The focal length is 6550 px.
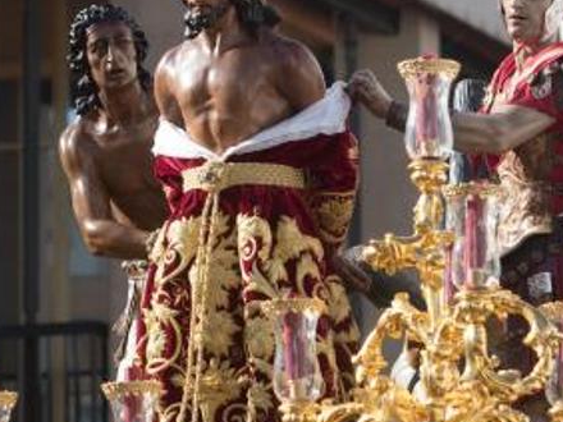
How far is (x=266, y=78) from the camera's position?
18445 mm

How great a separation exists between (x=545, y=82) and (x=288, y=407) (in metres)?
3.35

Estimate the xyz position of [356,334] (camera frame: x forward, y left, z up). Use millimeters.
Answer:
(18646, -213, -352)

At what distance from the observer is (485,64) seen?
48422mm

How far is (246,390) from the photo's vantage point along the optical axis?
1819 cm

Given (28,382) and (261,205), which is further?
(28,382)

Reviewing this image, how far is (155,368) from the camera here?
18472 mm

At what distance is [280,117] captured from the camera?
18.5 meters

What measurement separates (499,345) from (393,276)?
0.86m

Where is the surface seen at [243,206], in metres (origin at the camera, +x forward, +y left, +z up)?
(18.38, 0.11, 0.01)

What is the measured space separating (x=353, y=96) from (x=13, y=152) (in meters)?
32.1

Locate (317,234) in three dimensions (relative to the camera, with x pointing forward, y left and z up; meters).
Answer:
(18.56, -0.10, -0.07)

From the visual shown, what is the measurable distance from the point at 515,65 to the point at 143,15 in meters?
20.8

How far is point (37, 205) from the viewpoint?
44.9m

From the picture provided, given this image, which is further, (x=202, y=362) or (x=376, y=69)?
(x=376, y=69)

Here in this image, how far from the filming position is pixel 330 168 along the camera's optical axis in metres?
18.6

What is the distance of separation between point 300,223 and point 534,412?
1117 millimetres

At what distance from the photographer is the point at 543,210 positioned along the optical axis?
64.6 feet

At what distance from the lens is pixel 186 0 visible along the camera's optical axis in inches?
740

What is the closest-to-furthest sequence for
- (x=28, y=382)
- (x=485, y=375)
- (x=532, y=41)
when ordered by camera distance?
(x=485, y=375), (x=532, y=41), (x=28, y=382)

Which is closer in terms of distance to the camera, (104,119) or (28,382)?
(104,119)

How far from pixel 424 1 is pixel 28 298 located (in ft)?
11.2

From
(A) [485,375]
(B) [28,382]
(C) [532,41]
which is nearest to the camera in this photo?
(A) [485,375]
